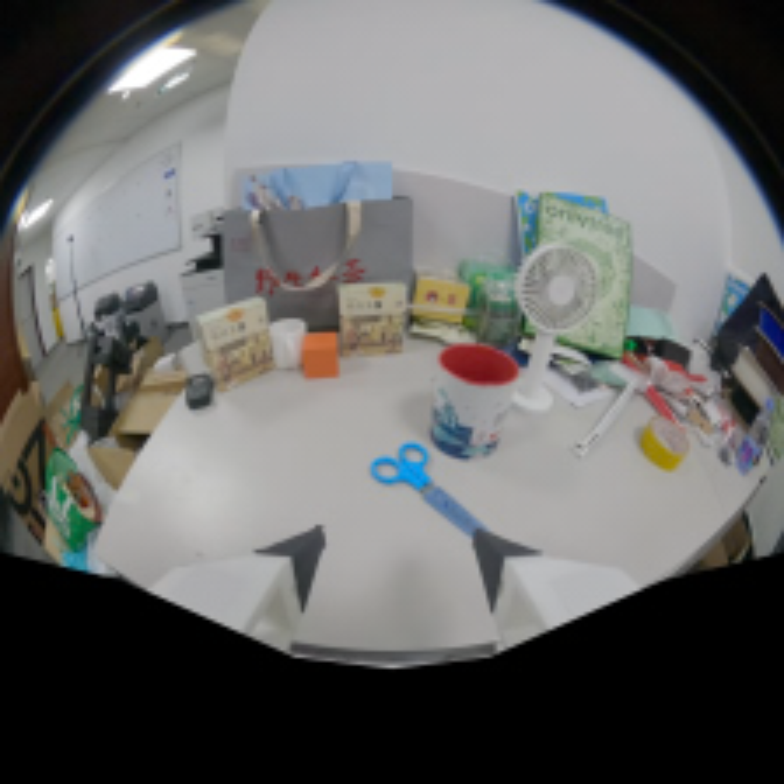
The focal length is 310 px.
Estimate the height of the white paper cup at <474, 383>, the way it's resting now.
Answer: 0.090 m
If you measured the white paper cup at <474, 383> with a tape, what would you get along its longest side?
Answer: 0.121 m
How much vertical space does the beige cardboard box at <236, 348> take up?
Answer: 0.108 m
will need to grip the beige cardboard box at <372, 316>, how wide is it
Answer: 0.088 m
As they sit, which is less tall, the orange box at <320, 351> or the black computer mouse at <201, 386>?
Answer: the black computer mouse
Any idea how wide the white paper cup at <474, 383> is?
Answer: 0.073 m
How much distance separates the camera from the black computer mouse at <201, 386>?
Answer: 0.366 m
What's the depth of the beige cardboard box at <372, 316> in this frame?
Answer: 0.437 m
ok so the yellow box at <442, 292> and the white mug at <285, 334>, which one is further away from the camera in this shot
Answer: the yellow box
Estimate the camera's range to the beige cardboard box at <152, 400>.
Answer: 1.256 m
